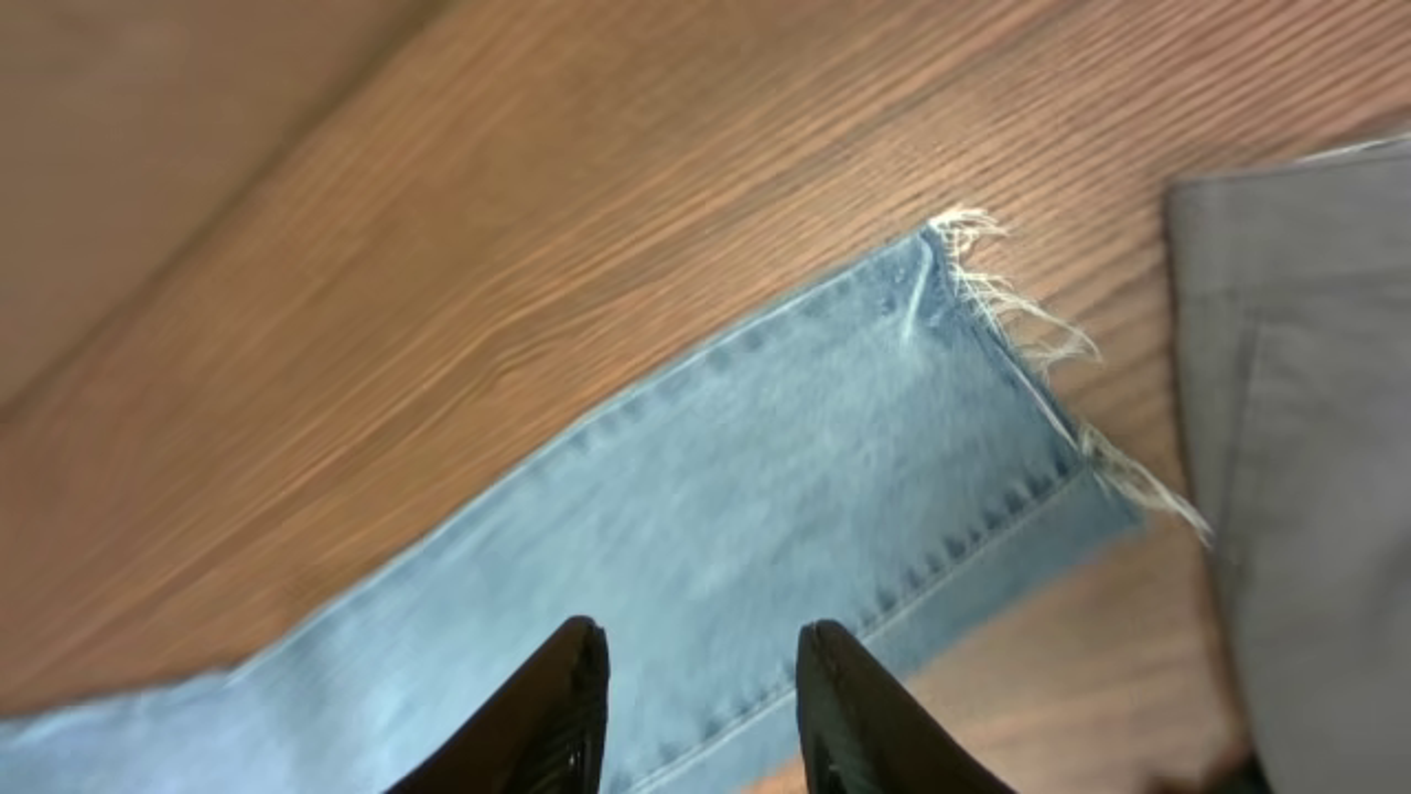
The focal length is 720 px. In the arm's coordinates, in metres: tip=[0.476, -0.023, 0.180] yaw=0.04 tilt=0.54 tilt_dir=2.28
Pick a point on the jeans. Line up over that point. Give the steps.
Jeans: at (841, 475)
Where the gripper would land: (872, 481)
Error right in the picture ≈ -0.012 m
Error up in the picture ≈ 0.001 m
Picture right, in the arm's axes = (cos(yaw), sin(yaw)) = (cos(0.04), sin(0.04)) = (0.999, 0.040)
Picture up, in the arm's axes = (-sin(yaw), cos(yaw)) = (-0.040, 0.999)
Move = error right · picture right + error up · picture up = -0.012 · (0.999, 0.040) + 0.001 · (-0.040, 0.999) = (-0.012, 0.001) m
Target = tip + move = (0.476, -0.023) + (-0.012, 0.001) = (0.464, -0.022) m
Distance to move = √((-0.012)² + 0.001²) = 0.012 m
Lined up to begin with (within 0.02 m)? 0.012 < 0.02, so yes
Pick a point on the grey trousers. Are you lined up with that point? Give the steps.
Grey trousers: at (1290, 234)
Where the gripper would land: (872, 481)
Error right in the picture ≈ 0.123 m
Error up in the picture ≈ 0.081 m
Picture right, in the arm's axes = (cos(yaw), sin(yaw)) = (cos(0.04), sin(0.04)) = (0.999, 0.040)
Picture up, in the arm's axes = (-sin(yaw), cos(yaw)) = (-0.040, 0.999)
Move = error right · picture right + error up · picture up = 0.123 · (0.999, 0.040) + 0.081 · (-0.040, 0.999) = (0.120, 0.086) m
Target = tip + move = (0.476, -0.023) + (0.120, 0.086) = (0.596, 0.063) m
Distance to move = √(0.120² + 0.086²) = 0.148 m
Lined up (within 0.02 m)? 0.148 ≥ 0.02, so no
